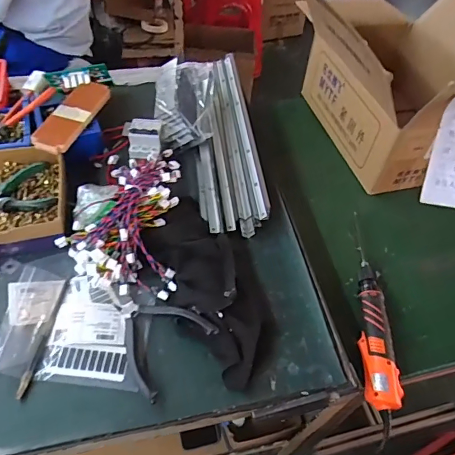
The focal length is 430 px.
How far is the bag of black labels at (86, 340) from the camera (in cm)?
58.9
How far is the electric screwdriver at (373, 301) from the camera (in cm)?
69.5
